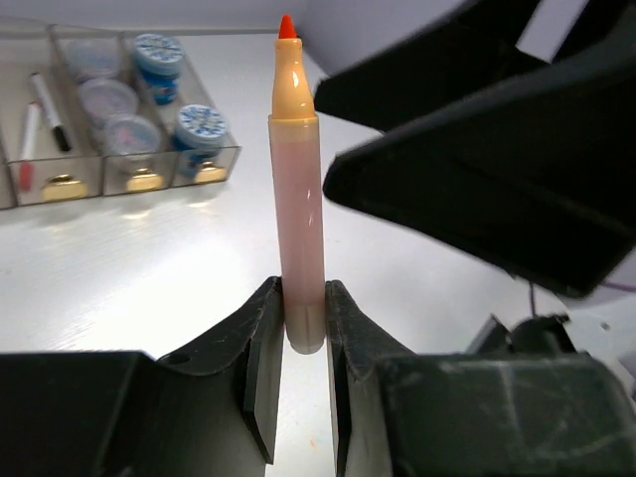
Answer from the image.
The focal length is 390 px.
[request] Camera directions only: what left/right, up/down and forward/back move takes the orange marker at pixel x=294, y=134 to the blue-patterned jar at pixel x=157, y=54? I need it in millimeters.
[reply] 208 left, 221 up and 405 forward
[request] Would the blue-patterned jar be too wide for fingers opened to 100mm?
[reply] No
